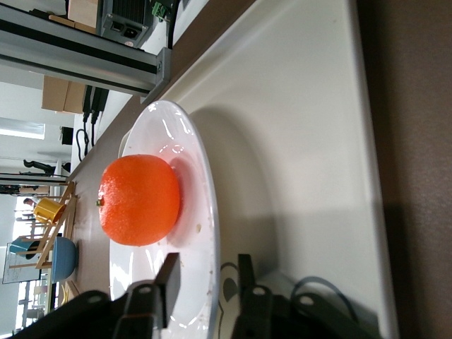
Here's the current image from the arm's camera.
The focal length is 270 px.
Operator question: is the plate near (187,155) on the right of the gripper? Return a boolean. False
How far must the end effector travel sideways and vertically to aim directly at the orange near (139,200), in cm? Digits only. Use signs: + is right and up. [-5.2, 3.5]
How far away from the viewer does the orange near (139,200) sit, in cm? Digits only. 19.5
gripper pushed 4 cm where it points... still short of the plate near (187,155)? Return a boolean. True
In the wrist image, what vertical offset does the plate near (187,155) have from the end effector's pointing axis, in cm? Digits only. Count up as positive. 6.5
